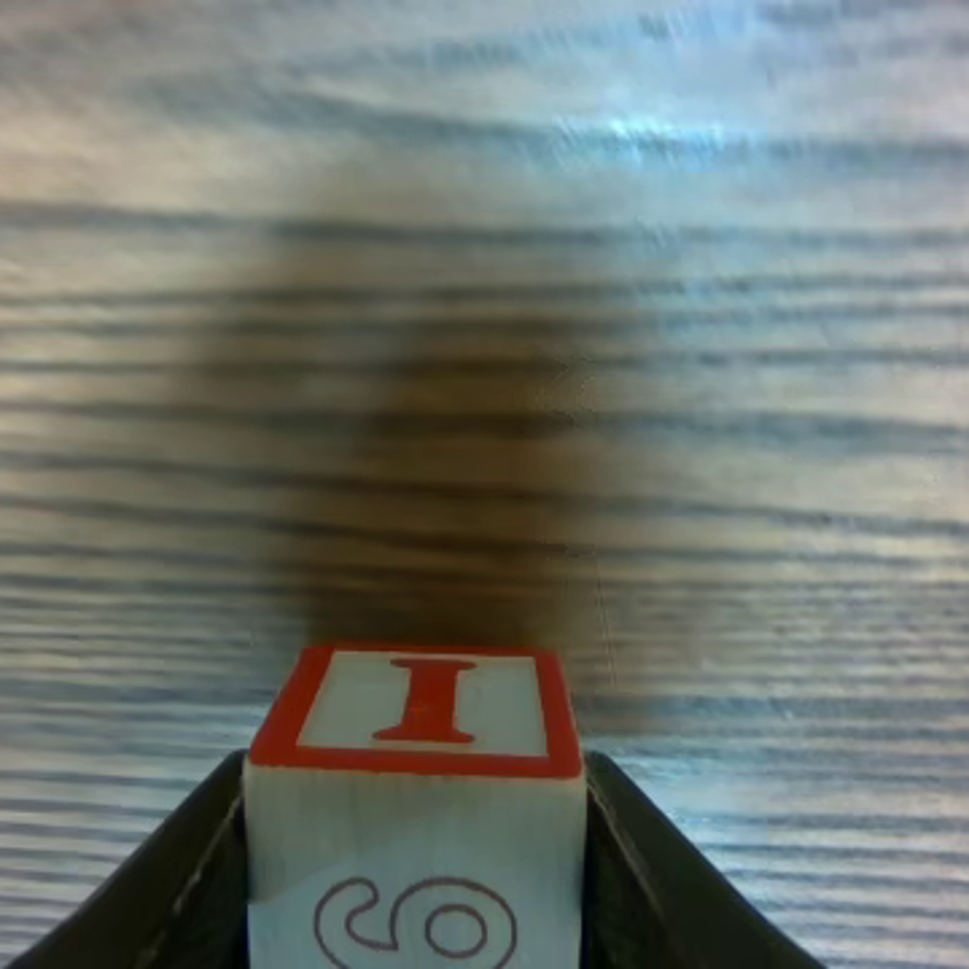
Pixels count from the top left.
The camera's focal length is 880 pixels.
Q: What does the arm have to do, in the gripper's frame, to bring its fingertips to the block at (413, 768) (cm)? Format: JSON Positive means right and up and forward.
A: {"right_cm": 0.0, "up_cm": 1.5, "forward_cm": -1.1}
